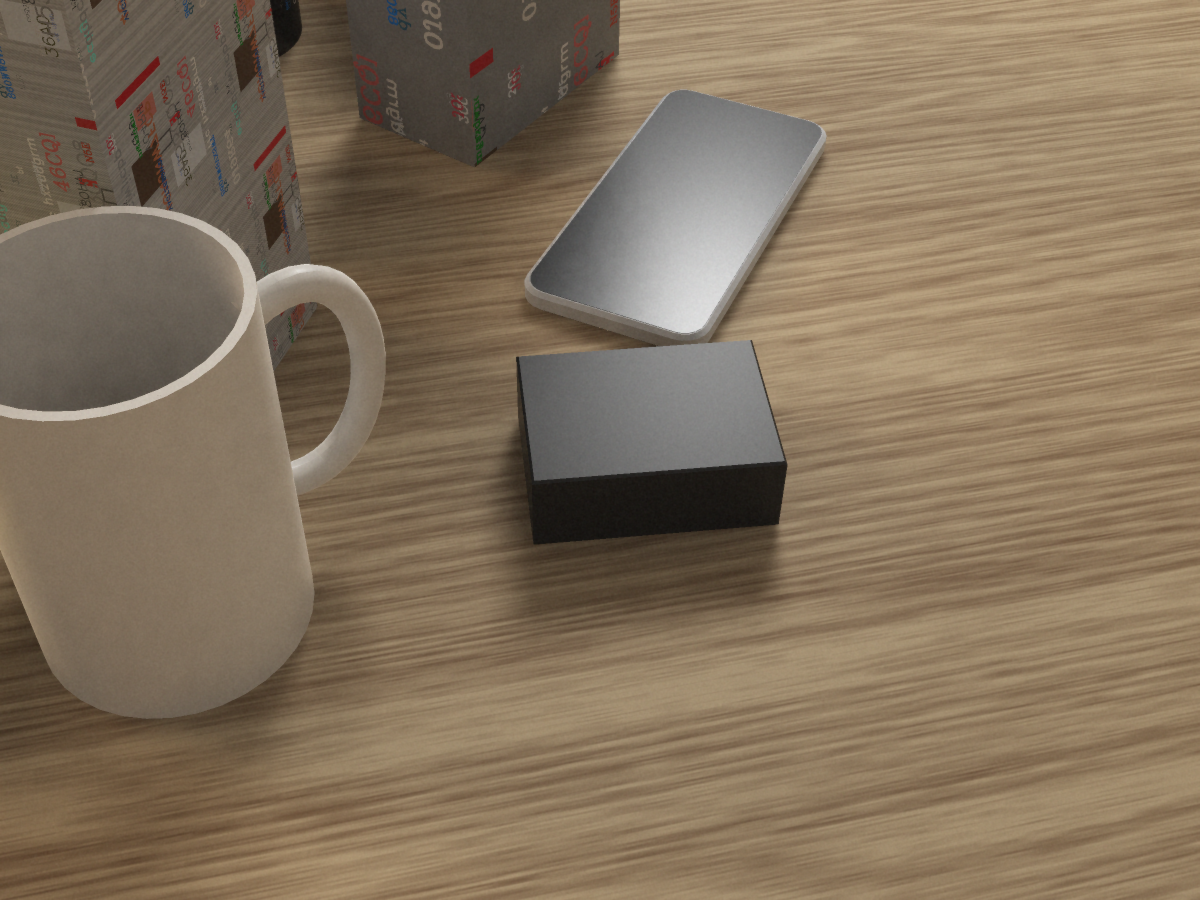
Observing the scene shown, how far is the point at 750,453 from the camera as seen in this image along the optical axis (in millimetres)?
447

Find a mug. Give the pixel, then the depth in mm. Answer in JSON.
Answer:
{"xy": [172, 476], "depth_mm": 353}

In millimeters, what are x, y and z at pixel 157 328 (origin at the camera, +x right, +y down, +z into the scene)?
(-120, -33, 410)

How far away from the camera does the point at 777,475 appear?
44.8 centimetres

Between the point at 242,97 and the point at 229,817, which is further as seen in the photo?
the point at 242,97

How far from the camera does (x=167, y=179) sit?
0.413 m

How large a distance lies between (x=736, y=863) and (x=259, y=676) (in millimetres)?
139

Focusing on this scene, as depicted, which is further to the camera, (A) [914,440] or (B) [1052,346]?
(B) [1052,346]

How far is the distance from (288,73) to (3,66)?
0.902ft

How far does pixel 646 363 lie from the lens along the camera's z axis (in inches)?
18.63

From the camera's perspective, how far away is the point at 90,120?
1.224ft

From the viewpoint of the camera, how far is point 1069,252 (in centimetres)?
56.0

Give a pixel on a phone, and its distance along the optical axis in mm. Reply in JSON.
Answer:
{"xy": [677, 220], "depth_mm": 557}

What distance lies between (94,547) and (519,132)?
30.1cm

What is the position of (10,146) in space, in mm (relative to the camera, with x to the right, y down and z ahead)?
(-151, -78, 388)

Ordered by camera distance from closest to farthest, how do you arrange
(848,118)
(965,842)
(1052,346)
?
(965,842) < (1052,346) < (848,118)

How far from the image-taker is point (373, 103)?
0.602 m

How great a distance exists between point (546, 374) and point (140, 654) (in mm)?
149

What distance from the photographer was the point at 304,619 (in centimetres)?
43.1
